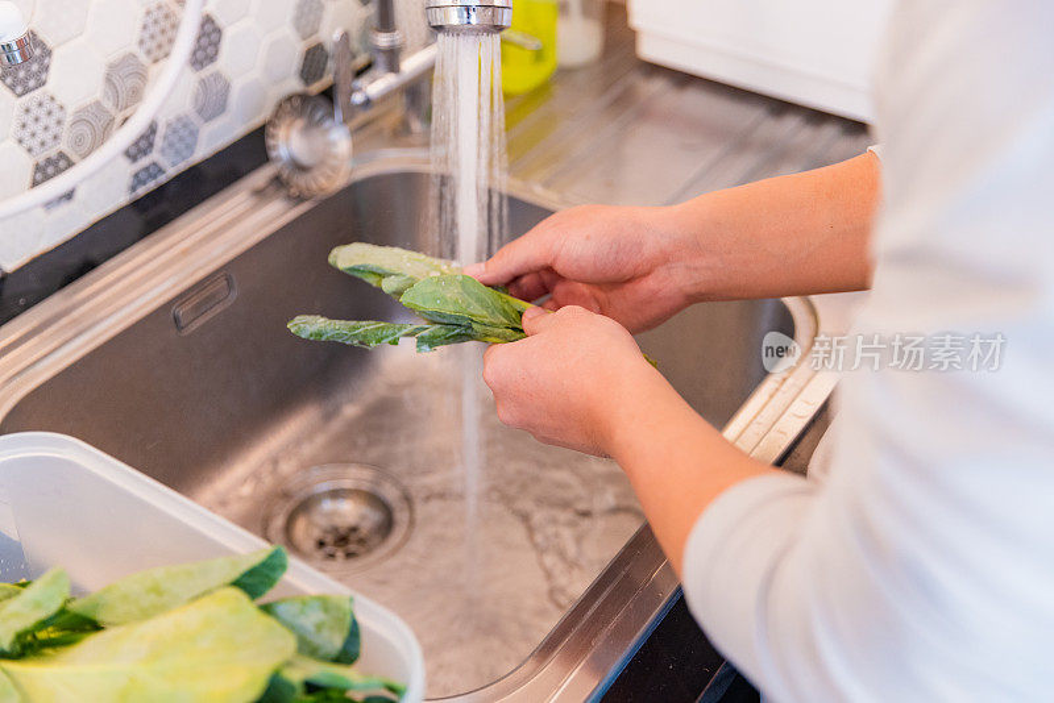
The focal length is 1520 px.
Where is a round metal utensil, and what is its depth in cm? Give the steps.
Location: (308, 145)
Edges: (291, 95), (324, 192)
Size in pixels = √((324 − 291)² + (192 − 95)²) = 102 px
Real size ≈ 7.9 cm
Depth = focal length × real size ÷ size in pixels = 1520 × 7.9 ÷ 102 = 117.7 cm
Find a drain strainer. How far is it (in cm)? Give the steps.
Location: (340, 516)
Edges: (266, 520), (413, 512)
Size in pixels = √((413 − 266)² + (520 − 512)²) = 147 px
Real size ≈ 11.3 cm
Depth = focal length × real size ÷ size in pixels = 1520 × 11.3 ÷ 147 = 116.8 cm
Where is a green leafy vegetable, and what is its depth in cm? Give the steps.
Location: (420, 295)
Edges: (294, 319), (523, 311)
Size in pixels = √((523 − 294)² + (319 − 311)²) = 229 px
Real size ≈ 14.7 cm
Depth = focal length × real size ÷ size in pixels = 1520 × 14.7 ÷ 229 = 97.6 cm
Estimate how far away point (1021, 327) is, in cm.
63.5
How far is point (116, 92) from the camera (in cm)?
108.9
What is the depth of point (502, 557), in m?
1.141
